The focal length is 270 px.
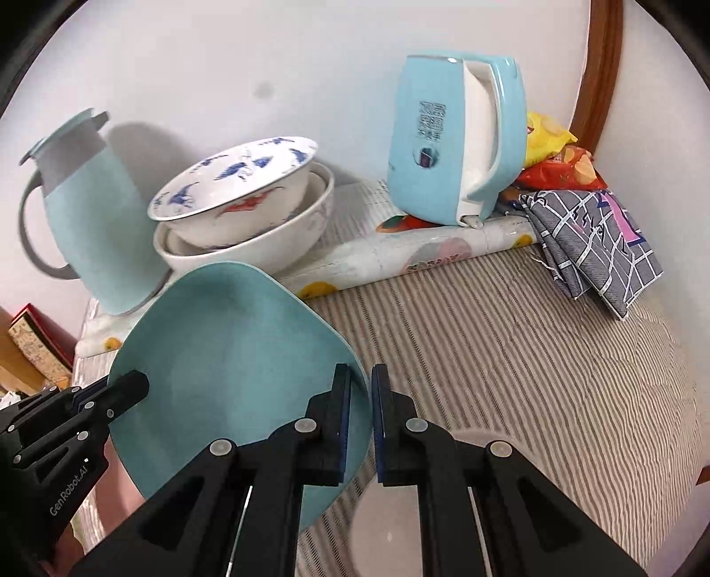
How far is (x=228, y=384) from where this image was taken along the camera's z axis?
0.468ft

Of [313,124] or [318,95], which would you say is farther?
[313,124]

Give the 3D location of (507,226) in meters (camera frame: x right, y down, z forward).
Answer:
(0.171, -0.088, 0.276)

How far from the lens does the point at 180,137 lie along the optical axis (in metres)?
0.238

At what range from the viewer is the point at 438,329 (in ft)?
0.779

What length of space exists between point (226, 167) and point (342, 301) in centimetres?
22.3

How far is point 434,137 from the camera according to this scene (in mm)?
230

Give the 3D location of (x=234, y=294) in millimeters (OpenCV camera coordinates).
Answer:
(-74, -5, 150)

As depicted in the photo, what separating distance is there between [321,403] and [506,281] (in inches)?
10.00

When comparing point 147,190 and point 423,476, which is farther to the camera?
point 147,190

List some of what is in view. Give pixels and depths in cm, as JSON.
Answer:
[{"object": "plate", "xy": [231, 355], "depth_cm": 14.7}]

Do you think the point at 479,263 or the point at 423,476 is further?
the point at 479,263

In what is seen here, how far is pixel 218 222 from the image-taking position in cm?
18.2

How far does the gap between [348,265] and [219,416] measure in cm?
16.8

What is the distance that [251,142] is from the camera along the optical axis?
0.277 m

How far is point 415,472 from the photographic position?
0.214 feet

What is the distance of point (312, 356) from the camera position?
0.142 metres

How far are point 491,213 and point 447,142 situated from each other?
0.119 metres
